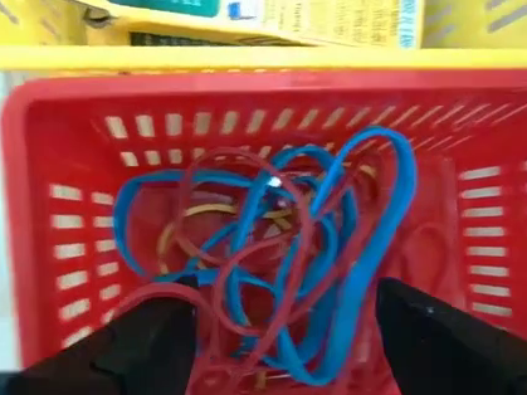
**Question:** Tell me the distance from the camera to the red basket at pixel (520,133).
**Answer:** Roughly 127 mm.

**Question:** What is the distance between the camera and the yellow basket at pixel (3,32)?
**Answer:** Roughly 92 mm.

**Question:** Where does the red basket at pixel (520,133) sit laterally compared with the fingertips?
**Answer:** Right: 74 mm.

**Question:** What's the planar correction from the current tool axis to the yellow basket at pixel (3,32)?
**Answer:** Left: 67 mm / up: 64 mm.

